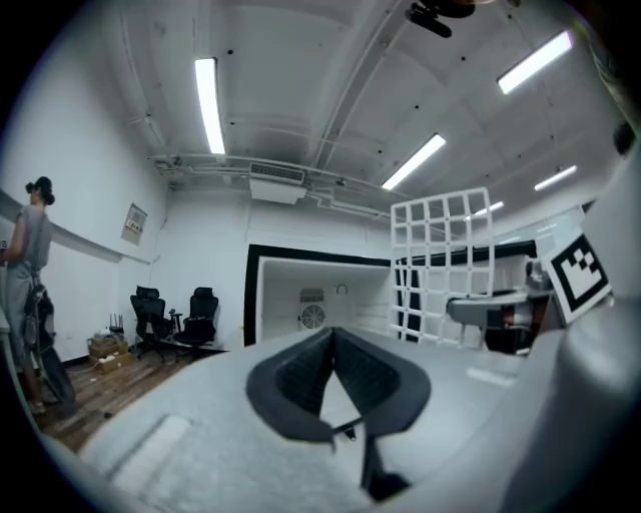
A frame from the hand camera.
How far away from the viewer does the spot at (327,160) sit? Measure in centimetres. 244.6 cm
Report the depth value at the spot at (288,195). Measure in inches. 101.5 in
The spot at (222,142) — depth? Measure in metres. 1.369 m
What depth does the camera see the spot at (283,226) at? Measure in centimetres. 285.7 cm
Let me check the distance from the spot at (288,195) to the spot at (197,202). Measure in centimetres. 182.3 cm
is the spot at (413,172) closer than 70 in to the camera no
